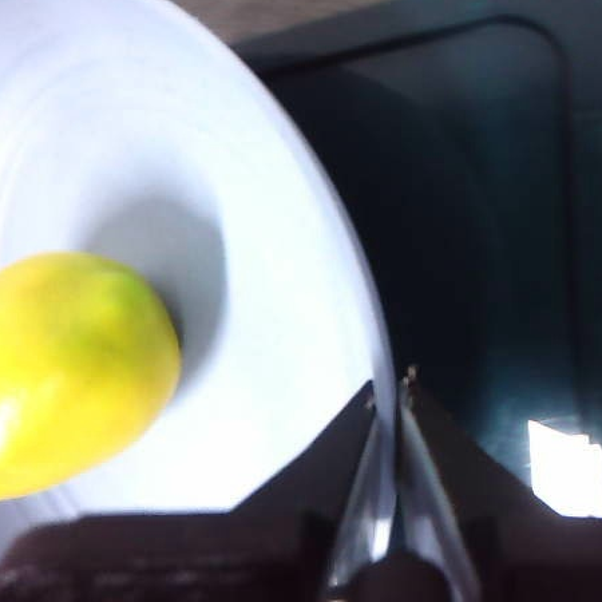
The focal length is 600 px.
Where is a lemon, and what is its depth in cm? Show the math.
Pixel: (52, 376)
Edge pixels: (66, 253), (66, 480)
Apparent span = 480 - 253 = 227 px
Physical span: about 5.7 cm
Distance from the camera = focal length * physical span / apparent span = 600 * 5.7 / 227 = 15.1 cm
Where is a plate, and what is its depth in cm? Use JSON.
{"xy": [154, 147], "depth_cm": 16.2}
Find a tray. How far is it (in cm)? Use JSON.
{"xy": [514, 228], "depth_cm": 14.2}
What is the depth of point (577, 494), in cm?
14.3
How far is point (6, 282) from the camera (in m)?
0.15
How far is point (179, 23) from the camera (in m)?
0.13
